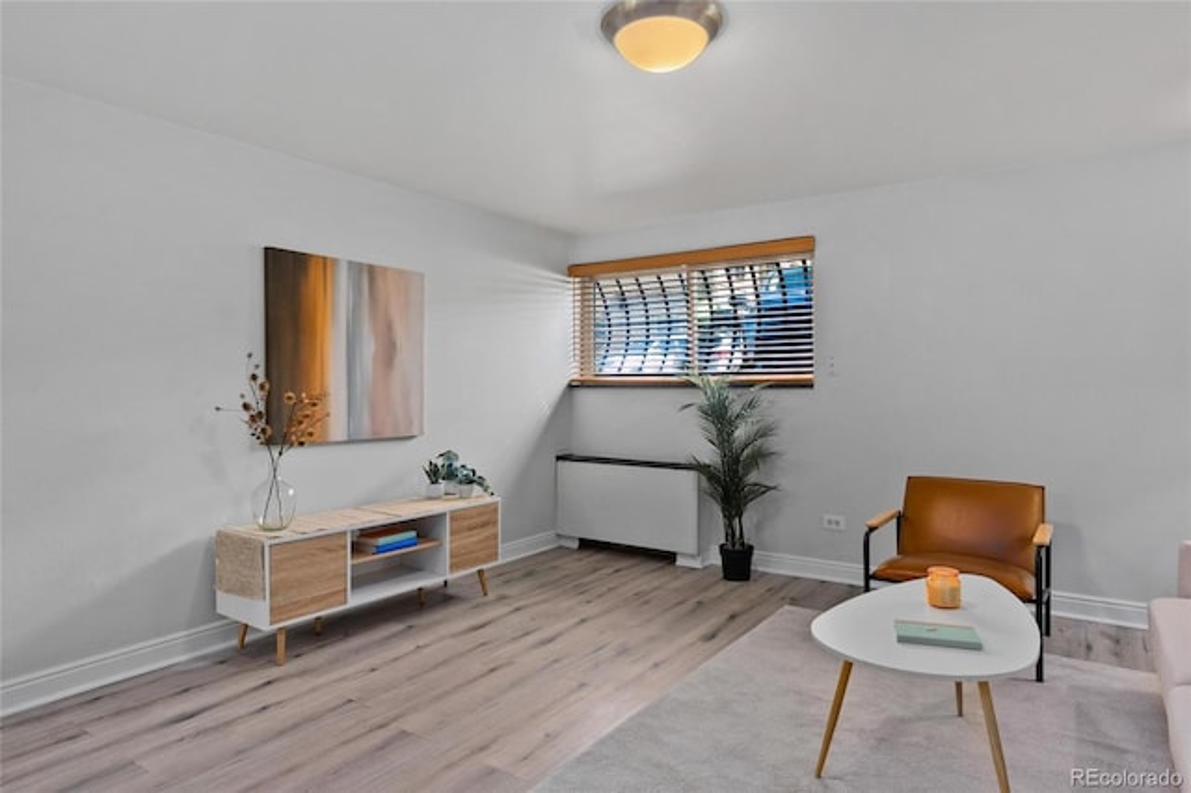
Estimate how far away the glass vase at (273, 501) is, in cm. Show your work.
Endpoints: (273, 477), (273, 532)
Physical size: about 27.4 cm
Size in pixels = 532 - 477 = 55 px
Focal length: about 710 px
Distance from the camera = focal length * physical size / size in pixels = 710 * 27.4 / 55 = 353.7 cm
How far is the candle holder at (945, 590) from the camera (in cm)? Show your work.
Endpoints: (943, 566), (943, 609)
Physical size: about 14.6 cm
Size in pixels = 609 - 566 = 43 px
Distance from the camera = focal length * physical size / size in pixels = 710 * 14.6 / 43 = 241.1 cm
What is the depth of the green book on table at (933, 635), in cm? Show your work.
Endpoints: (894, 630), (980, 639)
Physical size: about 25.6 cm
Size in pixels = sqrt((980 - 894)^2 + (639 - 630)^2) = 86 px
Distance from the camera = focal length * physical size / size in pixels = 710 * 25.6 / 86 = 211.3 cm
